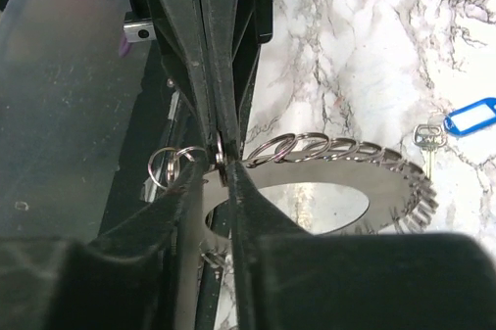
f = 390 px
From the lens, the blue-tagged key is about 0.311 meters away.
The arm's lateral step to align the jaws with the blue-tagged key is 0.216 meters to the right.
